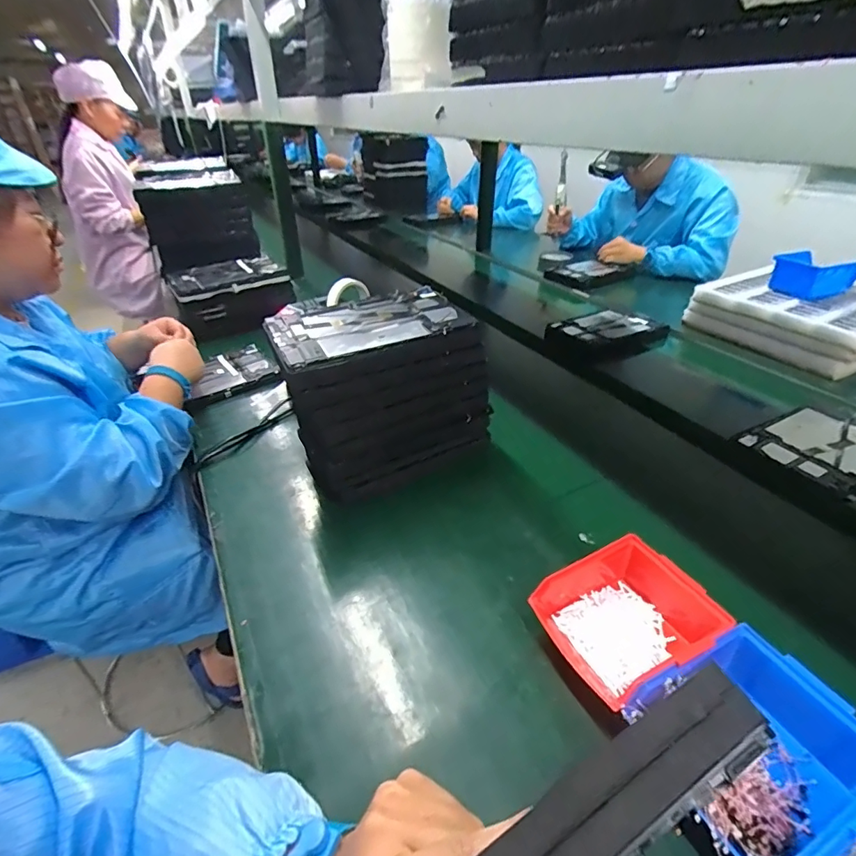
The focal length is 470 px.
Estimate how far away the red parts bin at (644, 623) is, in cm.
44.4
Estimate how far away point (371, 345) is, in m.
0.595
